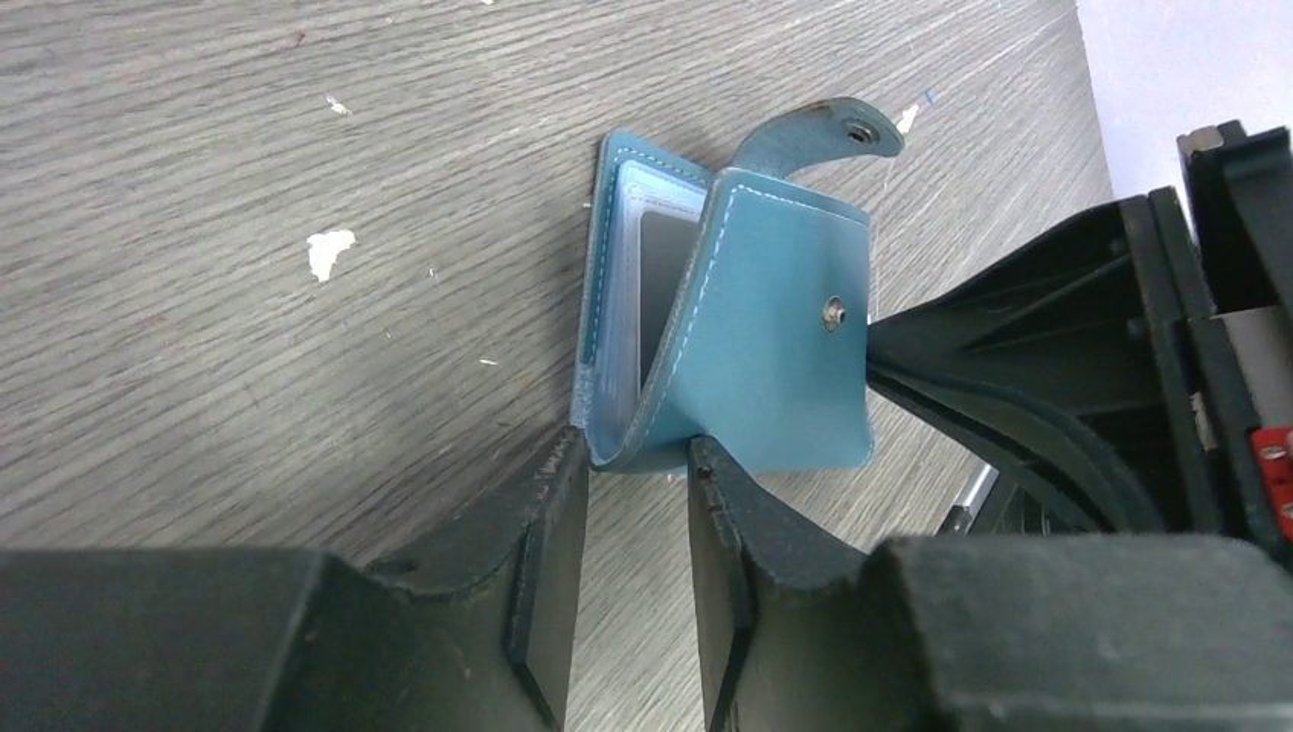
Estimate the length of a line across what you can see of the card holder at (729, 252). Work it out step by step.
True size ≈ 6.6 cm
Edge pixels: (586, 270), (866, 298)
Apparent size = √((866 − 586)² + (298 − 270)²) = 281 px
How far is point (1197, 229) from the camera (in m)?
0.14
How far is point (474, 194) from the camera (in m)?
0.14
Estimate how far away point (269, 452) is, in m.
0.11
